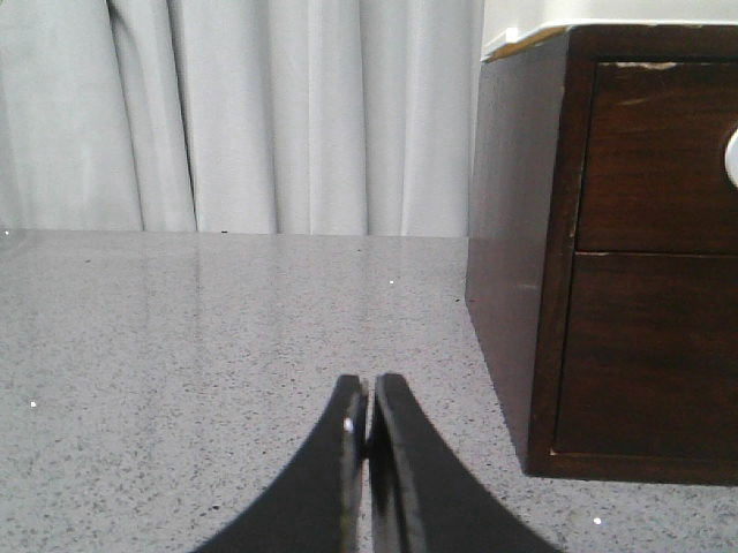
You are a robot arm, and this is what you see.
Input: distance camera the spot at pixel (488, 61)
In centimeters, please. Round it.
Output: Around 42 centimeters
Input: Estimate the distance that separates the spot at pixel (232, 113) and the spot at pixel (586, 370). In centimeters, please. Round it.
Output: Around 56 centimeters
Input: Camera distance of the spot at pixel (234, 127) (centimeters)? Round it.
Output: Around 71 centimeters
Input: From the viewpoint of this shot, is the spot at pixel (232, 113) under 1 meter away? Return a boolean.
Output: True
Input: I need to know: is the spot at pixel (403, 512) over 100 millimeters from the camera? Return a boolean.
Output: False
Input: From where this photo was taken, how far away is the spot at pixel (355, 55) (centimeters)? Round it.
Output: Around 68 centimeters
